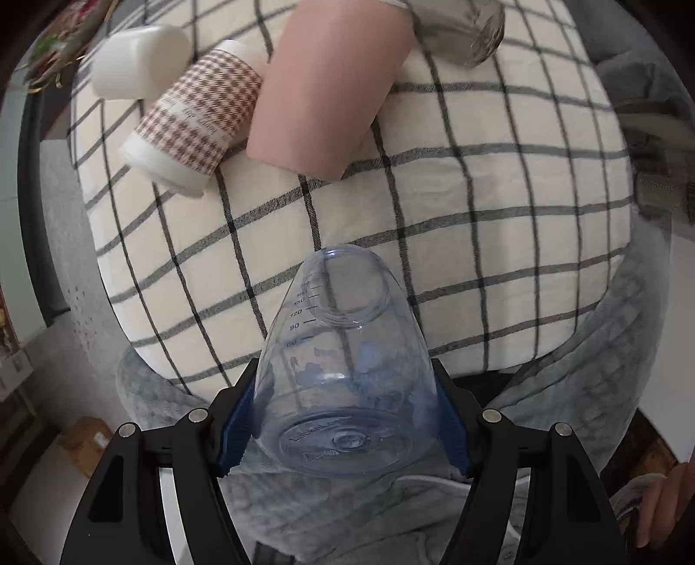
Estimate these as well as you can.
So how far away from us is the brown checked paper cup at [195, 117] in this picture (mm)? Number only. -> 106
Is it pixel [246, 464] or the checked cloth at [499, 208] that's closer to the camera? -> checked cloth at [499, 208]
Let me know the depth of the pink cup at [329, 87]. Give it in mm. Number only. -> 99
Let me know the depth of pixel [158, 281]. Give it in mm. Number only. -> 199
I want to know how far pixel [378, 216] is from the camera. Give it in mm. Number only. -> 180
